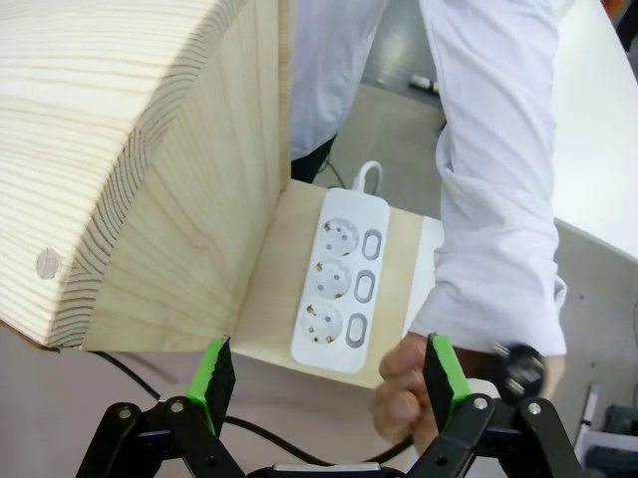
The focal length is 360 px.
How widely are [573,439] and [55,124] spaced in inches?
75.45

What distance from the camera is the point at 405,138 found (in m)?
1.557

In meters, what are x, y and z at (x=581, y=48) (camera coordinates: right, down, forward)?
(0.676, -0.513, 0.650)

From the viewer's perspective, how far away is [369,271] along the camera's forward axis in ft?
1.107

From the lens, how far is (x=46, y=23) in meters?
0.096

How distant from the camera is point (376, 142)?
153.7 centimetres

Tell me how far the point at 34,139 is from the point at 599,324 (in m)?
1.998

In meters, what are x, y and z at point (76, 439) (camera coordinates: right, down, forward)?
(-0.309, 0.245, 0.337)

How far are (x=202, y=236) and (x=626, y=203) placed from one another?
2.492ft

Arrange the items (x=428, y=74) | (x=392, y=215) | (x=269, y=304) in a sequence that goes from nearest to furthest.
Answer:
(x=269, y=304) < (x=392, y=215) < (x=428, y=74)

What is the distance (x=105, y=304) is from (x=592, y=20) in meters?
1.321

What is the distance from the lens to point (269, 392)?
0.382 metres

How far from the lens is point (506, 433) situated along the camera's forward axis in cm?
9.0

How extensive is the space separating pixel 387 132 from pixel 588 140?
1.073 meters

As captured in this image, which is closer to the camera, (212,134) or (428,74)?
(212,134)

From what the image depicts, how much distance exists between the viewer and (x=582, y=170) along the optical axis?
1.742ft

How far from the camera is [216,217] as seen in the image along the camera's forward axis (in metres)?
0.191

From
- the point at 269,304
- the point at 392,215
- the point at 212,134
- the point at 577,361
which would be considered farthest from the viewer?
the point at 577,361

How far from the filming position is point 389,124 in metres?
1.574

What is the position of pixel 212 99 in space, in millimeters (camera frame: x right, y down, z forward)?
(-43, -59, 133)

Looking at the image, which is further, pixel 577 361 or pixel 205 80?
pixel 577 361

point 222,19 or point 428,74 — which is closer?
point 222,19

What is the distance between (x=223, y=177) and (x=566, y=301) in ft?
5.645
